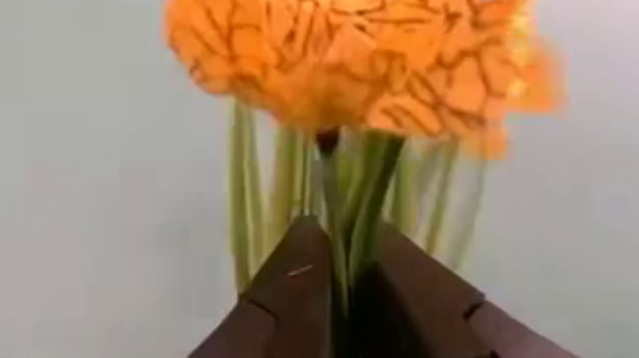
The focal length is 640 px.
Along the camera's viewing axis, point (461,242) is 213mm out.
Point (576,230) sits 209mm from the camera.
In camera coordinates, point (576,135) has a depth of 218mm.
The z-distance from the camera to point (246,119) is 239mm.
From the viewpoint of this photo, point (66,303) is 231mm away.
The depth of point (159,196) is 237mm.
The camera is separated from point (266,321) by 70mm.
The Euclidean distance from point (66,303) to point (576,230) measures 177mm.
